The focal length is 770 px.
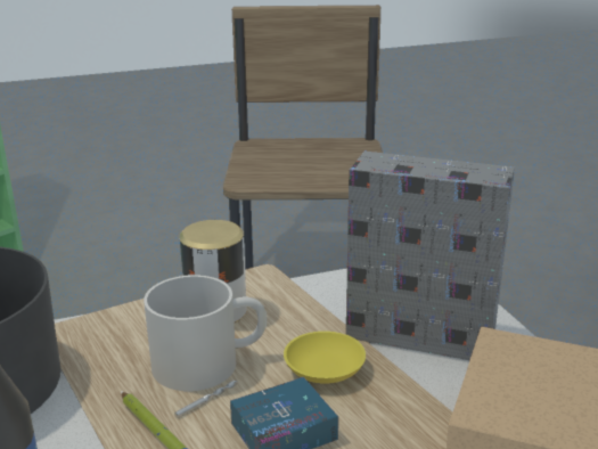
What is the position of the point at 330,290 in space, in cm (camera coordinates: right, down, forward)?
(4.1, 8.4, 99.0)

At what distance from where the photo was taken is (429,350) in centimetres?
85.3

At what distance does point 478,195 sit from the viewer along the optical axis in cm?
76.2

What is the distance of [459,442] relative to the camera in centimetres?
63.9

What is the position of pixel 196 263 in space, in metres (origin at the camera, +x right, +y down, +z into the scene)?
(-0.116, 0.045, 0.870)

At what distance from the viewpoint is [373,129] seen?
2.308m

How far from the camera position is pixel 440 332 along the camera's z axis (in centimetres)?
84.0

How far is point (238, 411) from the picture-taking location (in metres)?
0.721

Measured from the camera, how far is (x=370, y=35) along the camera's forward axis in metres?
2.193

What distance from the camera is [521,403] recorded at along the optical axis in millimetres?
659

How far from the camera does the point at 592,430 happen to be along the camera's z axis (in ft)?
2.059

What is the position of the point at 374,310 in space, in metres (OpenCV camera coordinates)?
(0.084, 0.096, 0.857)

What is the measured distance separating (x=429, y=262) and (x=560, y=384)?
18.8 cm
